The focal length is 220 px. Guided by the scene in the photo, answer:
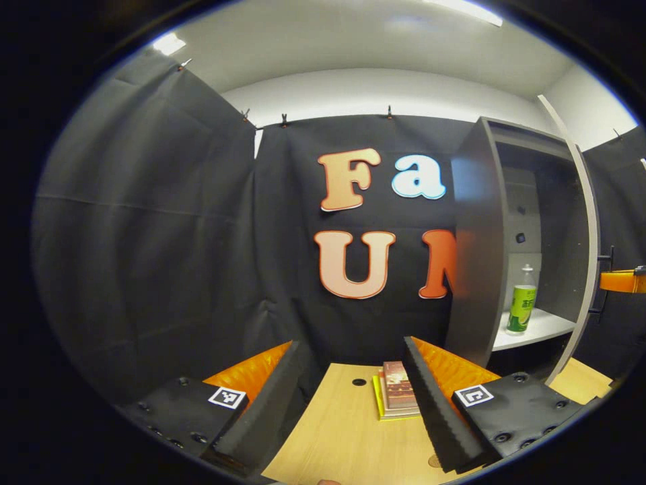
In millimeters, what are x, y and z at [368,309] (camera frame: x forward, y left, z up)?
(869, -190, -328)

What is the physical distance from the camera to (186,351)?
0.474 metres

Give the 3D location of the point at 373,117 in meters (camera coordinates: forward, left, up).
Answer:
(0.907, -0.233, 0.727)

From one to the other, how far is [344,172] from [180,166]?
67.5cm

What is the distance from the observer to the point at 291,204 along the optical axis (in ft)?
3.225

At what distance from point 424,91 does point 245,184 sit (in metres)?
1.187

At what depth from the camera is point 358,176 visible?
0.901m

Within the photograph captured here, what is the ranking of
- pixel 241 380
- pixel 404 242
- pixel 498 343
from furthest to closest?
pixel 404 242
pixel 498 343
pixel 241 380

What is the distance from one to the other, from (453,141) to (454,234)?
0.552m

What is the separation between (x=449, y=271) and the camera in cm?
75.6

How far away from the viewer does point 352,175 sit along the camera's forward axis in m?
0.907

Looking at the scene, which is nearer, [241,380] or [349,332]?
[241,380]

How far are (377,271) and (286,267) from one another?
0.399 metres

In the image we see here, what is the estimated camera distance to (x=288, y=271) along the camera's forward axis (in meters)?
0.962

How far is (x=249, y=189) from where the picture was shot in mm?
935

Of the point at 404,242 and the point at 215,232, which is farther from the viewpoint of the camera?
the point at 404,242

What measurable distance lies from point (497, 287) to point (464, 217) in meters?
0.324

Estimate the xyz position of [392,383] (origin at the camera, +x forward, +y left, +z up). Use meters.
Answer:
(0.509, -0.200, -0.501)

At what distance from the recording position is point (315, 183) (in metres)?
0.946

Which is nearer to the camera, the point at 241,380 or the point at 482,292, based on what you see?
the point at 241,380

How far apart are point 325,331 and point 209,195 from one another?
2.676ft

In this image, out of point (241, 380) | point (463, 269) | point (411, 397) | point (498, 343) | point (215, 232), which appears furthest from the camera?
point (215, 232)

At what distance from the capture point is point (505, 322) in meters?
0.440
